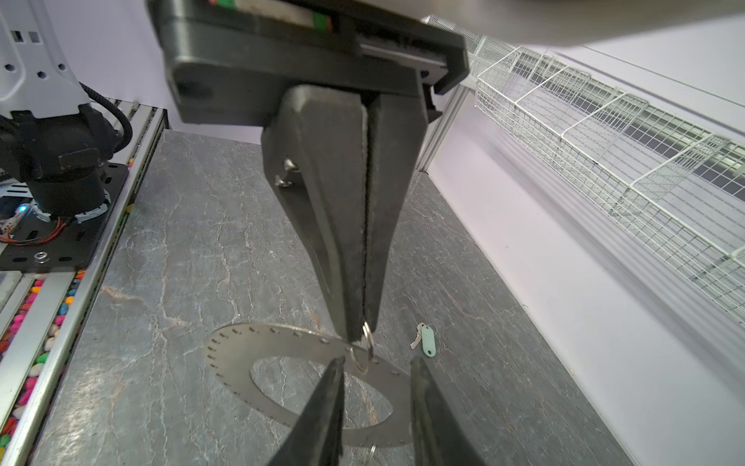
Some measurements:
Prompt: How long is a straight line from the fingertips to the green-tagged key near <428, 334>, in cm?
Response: 37.1

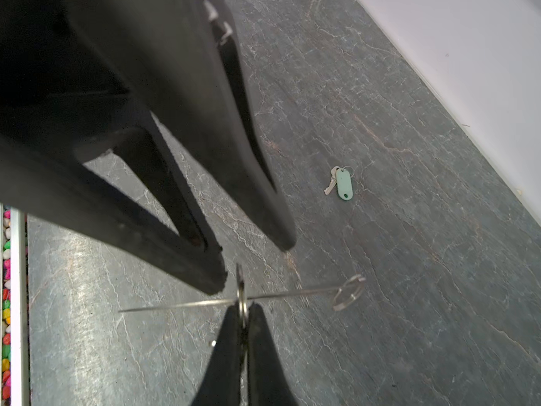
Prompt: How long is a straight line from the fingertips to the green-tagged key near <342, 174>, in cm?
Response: 34.9

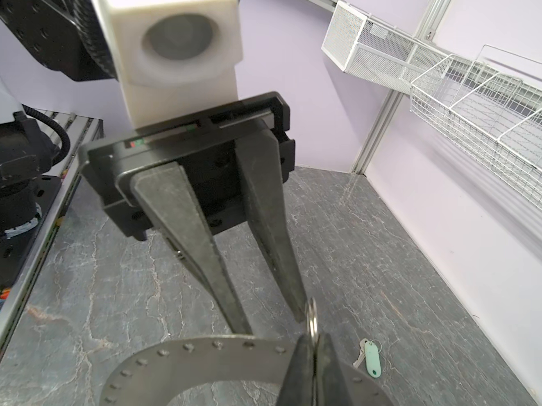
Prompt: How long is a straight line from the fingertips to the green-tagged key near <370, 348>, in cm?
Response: 38.1

